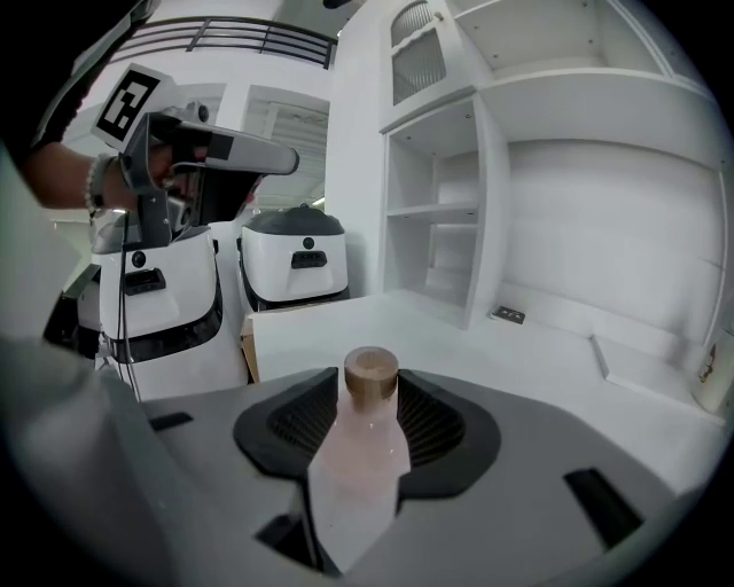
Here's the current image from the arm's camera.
pixel (406, 307)/pixel (380, 384) closer to camera:
pixel (380, 384)
pixel (445, 290) z-depth:
56.9 cm
pixel (412, 307) camera range:
44.5 cm
greater camera distance (pixel (415, 388), pixel (476, 358)):
pixel (476, 358)
pixel (419, 234) depth:
56.4 cm
